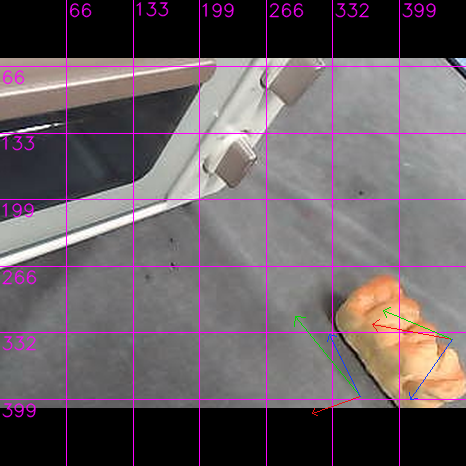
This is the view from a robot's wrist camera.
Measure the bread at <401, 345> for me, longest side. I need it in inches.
about 4.0 inches
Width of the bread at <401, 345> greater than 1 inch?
yes
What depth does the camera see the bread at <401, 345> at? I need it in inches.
about 19.0 inches
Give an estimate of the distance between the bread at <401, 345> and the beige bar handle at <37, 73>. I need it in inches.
about 13.3 inches
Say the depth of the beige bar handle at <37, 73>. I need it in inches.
about 8.9 inches
